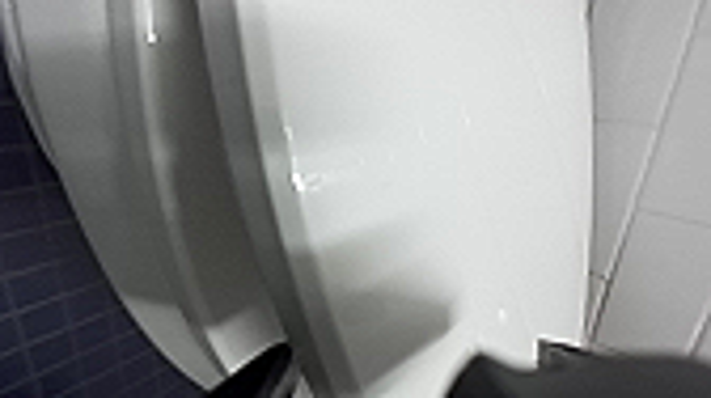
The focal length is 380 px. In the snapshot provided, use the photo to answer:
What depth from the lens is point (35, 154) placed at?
0.460m

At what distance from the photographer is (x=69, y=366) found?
549mm

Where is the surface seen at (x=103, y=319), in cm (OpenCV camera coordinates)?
(-37.3, 16.6, 57.1)

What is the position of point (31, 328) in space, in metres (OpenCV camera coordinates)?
(-0.422, 0.157, 0.499)

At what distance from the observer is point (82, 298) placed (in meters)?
0.541

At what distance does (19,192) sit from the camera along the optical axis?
45.6cm

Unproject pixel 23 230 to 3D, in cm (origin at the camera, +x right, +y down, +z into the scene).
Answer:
(-40.6, 2.6, 46.8)

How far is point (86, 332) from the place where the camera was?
55.6 centimetres

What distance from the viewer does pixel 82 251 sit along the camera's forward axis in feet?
1.724

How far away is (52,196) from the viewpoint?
0.484 metres

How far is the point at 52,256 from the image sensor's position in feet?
1.640

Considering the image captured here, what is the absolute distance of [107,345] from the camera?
23.08 inches
